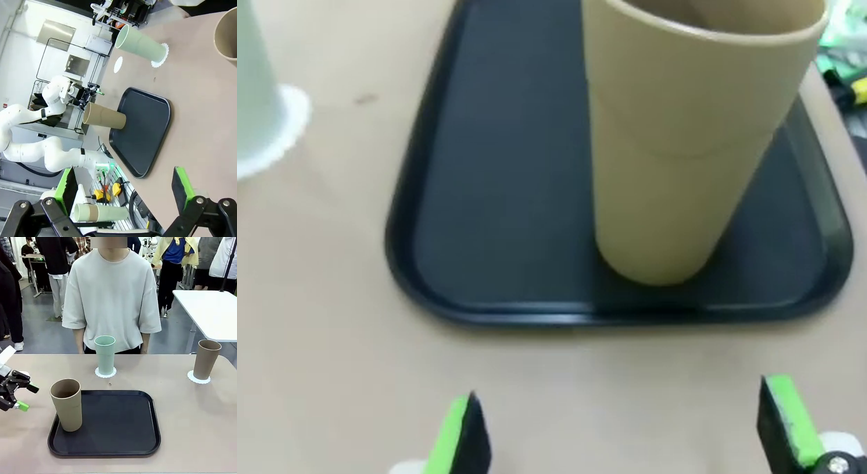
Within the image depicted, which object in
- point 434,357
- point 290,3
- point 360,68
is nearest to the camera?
point 434,357

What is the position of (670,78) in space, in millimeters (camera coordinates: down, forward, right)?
(-44, 134, 33)

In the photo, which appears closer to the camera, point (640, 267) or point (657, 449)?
point (657, 449)

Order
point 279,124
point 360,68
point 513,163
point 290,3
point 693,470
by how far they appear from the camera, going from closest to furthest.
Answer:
point 693,470 → point 513,163 → point 279,124 → point 360,68 → point 290,3

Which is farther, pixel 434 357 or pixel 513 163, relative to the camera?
pixel 513 163

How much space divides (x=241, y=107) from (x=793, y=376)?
0.375 m

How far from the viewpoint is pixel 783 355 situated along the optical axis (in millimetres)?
235

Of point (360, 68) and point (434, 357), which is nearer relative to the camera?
point (434, 357)

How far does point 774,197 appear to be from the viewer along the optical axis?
288 mm

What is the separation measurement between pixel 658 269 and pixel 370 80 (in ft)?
0.872

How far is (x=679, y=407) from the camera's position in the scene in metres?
0.224

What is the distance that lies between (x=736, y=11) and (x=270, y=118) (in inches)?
12.34

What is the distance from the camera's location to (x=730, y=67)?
125 mm

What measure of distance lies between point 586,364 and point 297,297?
16.5cm

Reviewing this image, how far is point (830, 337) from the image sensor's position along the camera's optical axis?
238 mm

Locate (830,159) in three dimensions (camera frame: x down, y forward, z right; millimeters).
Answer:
(-52, 304, 188)

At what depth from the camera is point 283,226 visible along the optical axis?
289 mm

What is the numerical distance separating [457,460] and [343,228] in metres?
0.212

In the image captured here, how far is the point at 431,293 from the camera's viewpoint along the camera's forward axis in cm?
25.6

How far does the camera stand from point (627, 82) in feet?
0.479

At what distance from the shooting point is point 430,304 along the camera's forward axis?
0.812ft

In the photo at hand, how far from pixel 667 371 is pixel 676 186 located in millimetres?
101

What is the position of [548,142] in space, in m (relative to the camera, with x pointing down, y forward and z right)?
(-0.059, 0.316, -0.003)
